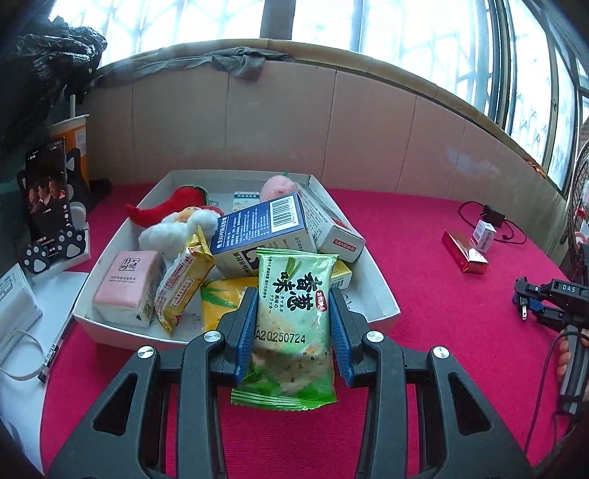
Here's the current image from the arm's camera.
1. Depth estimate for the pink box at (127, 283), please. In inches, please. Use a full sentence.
From the viewpoint of this photo, the pink box at (127, 283) is 5.9 in away.
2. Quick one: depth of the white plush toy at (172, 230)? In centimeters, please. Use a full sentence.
From the lens, the white plush toy at (172, 230) is about 17.1 cm away.
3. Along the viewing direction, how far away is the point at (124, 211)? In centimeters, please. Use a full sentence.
In camera coordinates, the point at (124, 211) has a depth of 29.6 cm.
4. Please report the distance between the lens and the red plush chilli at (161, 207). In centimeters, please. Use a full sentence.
In this image, the depth of the red plush chilli at (161, 207) is roughly 23.9 cm.
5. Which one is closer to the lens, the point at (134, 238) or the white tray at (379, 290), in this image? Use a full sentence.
Comparing how far the point at (134, 238) and the white tray at (379, 290) are from the camera, the nearer is the white tray at (379, 290).
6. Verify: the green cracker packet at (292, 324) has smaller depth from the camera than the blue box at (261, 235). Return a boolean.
True
